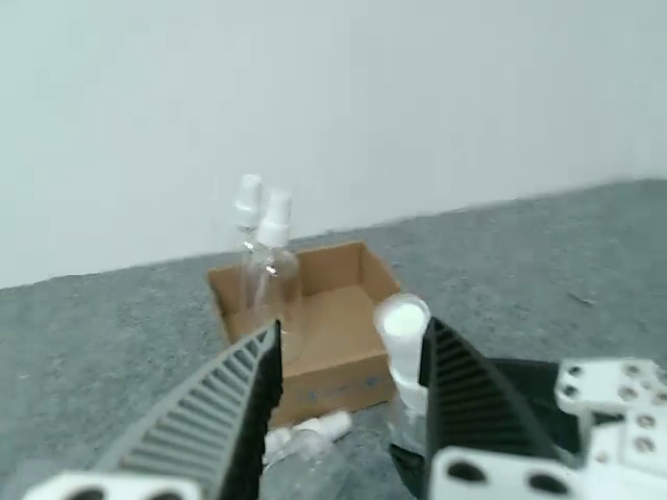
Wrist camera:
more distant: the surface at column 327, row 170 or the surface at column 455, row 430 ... The surface at column 327, row 170
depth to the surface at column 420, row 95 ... 22 inches
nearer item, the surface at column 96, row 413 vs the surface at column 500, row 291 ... The surface at column 96, row 413
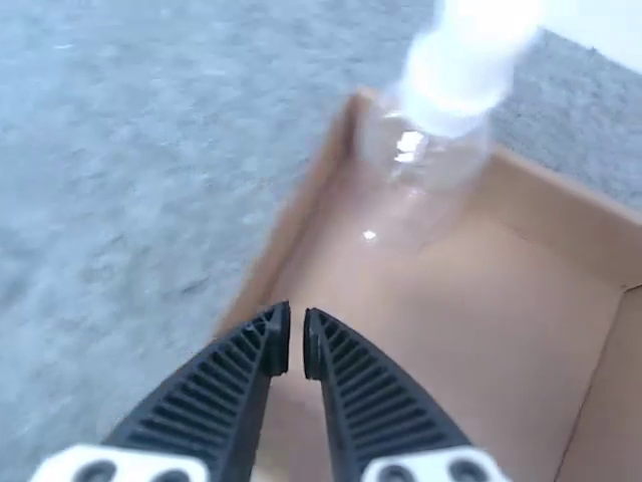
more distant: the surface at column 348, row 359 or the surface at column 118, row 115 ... The surface at column 118, row 115
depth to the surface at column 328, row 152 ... 8 inches
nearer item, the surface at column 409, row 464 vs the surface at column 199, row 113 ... The surface at column 409, row 464
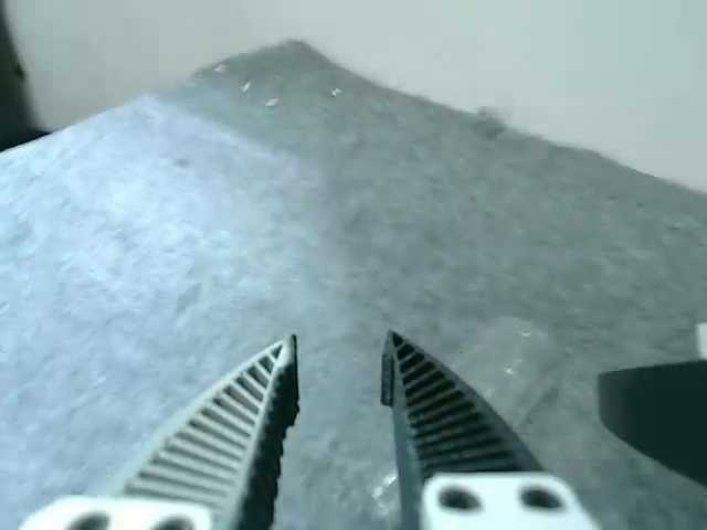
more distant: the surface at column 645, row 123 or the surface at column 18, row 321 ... The surface at column 645, row 123
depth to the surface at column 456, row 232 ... 14 inches
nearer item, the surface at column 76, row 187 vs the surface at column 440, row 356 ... The surface at column 440, row 356
